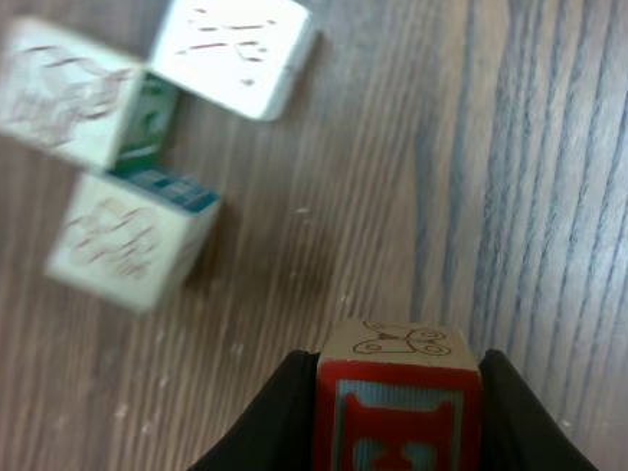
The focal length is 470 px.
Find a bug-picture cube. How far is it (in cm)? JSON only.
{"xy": [399, 378], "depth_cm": 7.9}
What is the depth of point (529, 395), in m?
0.07
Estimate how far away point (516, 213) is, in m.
0.16
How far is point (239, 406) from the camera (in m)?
0.17
